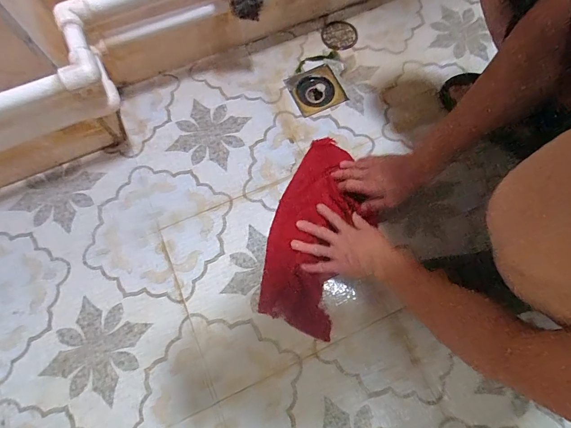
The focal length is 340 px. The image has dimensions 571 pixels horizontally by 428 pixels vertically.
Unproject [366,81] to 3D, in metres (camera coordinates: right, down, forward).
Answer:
(0.167, -0.275, 0.695)

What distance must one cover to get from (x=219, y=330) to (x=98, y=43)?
495 millimetres

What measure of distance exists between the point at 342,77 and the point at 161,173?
0.416 meters

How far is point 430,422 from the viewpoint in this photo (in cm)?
49.4

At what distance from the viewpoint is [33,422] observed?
491mm

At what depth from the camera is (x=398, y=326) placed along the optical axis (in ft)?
1.760

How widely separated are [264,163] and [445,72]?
0.428 m

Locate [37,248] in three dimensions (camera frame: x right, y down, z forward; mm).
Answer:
(-429, 60, 581)

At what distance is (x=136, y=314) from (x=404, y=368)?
17.15 inches

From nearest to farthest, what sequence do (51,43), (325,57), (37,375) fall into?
1. (51,43)
2. (37,375)
3. (325,57)

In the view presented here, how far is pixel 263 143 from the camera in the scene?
0.661m

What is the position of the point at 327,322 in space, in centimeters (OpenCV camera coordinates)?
(6.8, 17.5, 54.1)

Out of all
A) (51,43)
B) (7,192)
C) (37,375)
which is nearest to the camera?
(51,43)

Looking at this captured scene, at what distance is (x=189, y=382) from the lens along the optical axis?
509mm

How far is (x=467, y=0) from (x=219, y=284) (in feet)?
2.665

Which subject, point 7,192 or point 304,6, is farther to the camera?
point 304,6

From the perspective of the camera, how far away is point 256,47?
0.726m

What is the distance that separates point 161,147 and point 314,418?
54.1 cm

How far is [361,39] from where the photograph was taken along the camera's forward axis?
0.722m

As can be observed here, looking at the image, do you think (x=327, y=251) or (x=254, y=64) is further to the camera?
(x=254, y=64)

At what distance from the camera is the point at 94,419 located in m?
0.496

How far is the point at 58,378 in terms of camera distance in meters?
0.512
